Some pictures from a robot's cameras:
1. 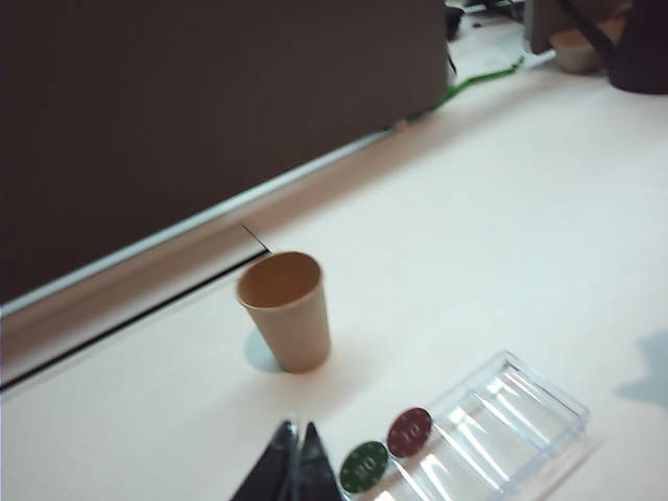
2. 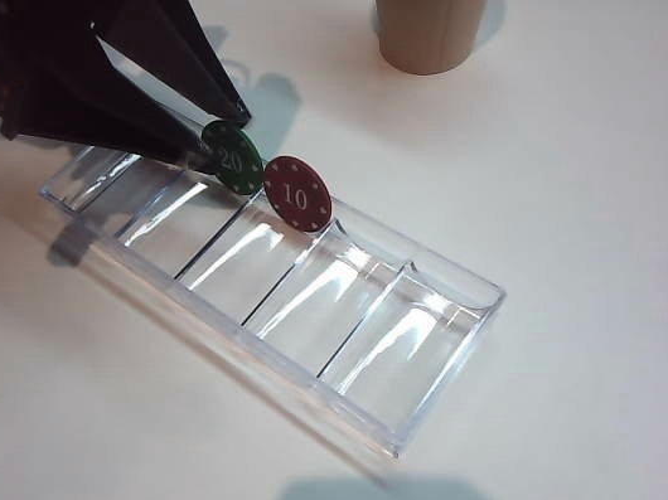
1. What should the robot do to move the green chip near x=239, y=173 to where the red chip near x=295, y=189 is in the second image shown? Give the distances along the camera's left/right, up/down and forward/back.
1.0 inches right, 0.5 inches down and 0.7 inches back
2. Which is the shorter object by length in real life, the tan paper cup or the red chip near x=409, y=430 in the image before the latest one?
the red chip
